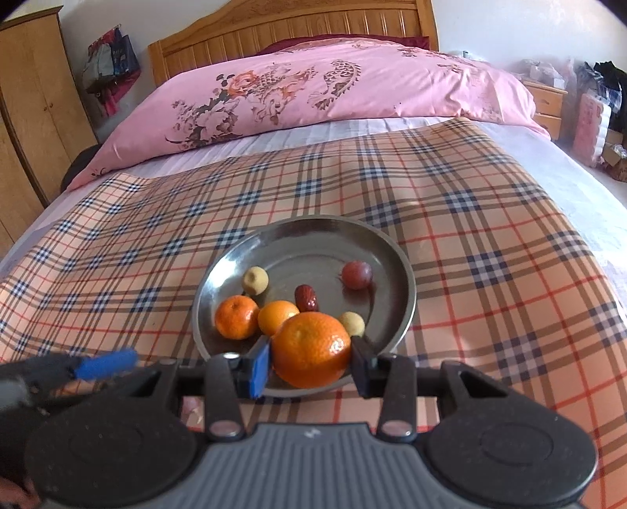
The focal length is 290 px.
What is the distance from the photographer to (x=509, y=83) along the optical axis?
0.685 meters

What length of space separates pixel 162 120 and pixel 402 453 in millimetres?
975

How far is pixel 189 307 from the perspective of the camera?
307mm

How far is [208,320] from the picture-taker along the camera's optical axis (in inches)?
10.65

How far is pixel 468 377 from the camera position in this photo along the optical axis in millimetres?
76

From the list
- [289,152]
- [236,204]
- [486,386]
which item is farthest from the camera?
[289,152]

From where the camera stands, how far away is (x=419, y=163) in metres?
0.413

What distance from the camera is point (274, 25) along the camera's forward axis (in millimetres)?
1346

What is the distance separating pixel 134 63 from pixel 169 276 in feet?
7.409

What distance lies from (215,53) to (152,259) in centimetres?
187.1

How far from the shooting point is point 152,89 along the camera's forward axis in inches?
65.28

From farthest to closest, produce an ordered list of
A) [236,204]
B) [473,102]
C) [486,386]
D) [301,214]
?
1. [473,102]
2. [236,204]
3. [301,214]
4. [486,386]

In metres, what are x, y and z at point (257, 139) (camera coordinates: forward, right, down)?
(0.730, -0.153, -0.370)

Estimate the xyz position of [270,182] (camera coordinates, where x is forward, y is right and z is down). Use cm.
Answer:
(46.3, -7.0, -15.2)

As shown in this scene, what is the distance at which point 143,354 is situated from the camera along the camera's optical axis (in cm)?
26.9

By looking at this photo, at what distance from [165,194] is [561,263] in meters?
0.687

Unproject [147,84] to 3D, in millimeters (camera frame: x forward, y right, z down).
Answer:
(1635, -1276, -1468)

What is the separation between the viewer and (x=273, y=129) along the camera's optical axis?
73.3cm

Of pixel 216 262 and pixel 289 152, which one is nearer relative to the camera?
pixel 216 262

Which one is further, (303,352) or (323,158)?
(323,158)

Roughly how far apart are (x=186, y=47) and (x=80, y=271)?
1913 millimetres

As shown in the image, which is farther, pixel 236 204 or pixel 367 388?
pixel 236 204

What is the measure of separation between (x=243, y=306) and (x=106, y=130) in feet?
8.713
